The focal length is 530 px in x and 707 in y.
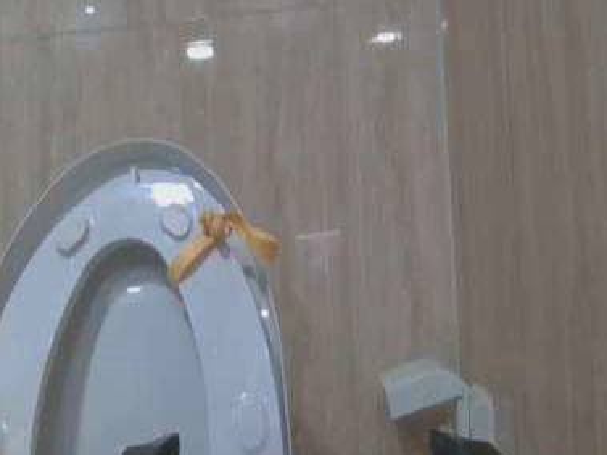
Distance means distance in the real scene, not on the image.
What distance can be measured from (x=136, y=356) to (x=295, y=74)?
49.3cm

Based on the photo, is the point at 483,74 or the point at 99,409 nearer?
the point at 99,409

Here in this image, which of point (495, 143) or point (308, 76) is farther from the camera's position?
point (308, 76)

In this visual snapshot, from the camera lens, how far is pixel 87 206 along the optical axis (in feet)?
2.189

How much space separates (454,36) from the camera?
2.945ft

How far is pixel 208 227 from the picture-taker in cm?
62.9

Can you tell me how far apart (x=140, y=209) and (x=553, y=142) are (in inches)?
19.21

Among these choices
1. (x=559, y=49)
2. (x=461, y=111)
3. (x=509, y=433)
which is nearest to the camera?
(x=559, y=49)

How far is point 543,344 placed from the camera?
0.611 metres

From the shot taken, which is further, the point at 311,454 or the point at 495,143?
the point at 311,454

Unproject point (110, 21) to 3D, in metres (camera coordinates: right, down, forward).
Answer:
(-0.347, -0.275, 0.943)

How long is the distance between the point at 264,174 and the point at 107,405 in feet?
1.425

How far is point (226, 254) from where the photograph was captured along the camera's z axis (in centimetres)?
62.5

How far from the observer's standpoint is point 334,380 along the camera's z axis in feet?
3.018

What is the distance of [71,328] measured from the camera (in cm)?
63.5

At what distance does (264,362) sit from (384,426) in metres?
0.407

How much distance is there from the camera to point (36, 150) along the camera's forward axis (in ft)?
3.057

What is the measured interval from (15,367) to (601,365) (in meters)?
0.638

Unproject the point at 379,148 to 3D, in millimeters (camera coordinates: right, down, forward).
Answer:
(133, -105, 954)

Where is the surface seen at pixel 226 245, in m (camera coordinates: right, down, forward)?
(-0.095, 0.016, 0.629)

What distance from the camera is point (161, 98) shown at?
37.14 inches

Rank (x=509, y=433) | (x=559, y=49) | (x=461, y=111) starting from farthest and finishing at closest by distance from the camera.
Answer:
(x=461, y=111) > (x=509, y=433) > (x=559, y=49)

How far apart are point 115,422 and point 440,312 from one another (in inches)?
22.44
